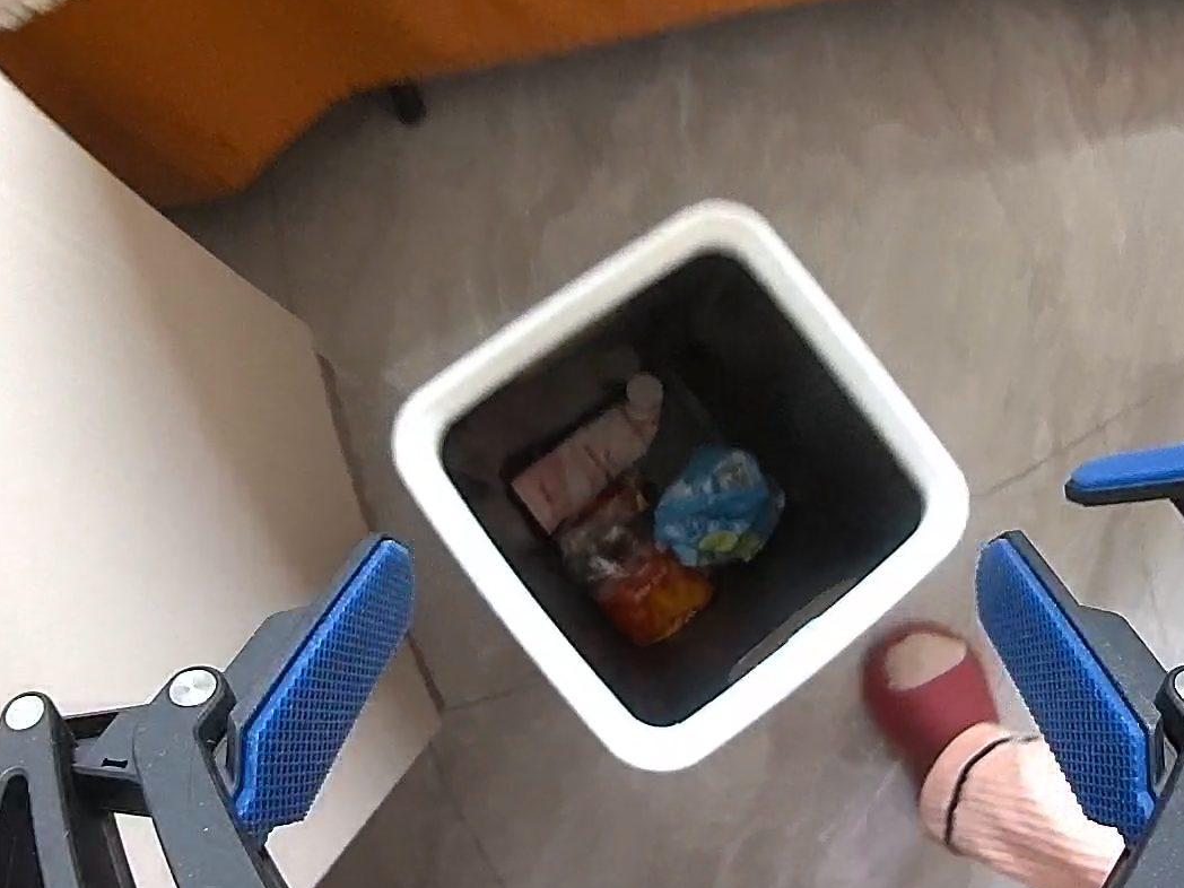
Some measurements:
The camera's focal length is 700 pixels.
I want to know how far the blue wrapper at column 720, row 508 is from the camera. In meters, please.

0.476 m

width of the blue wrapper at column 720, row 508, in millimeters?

80 mm

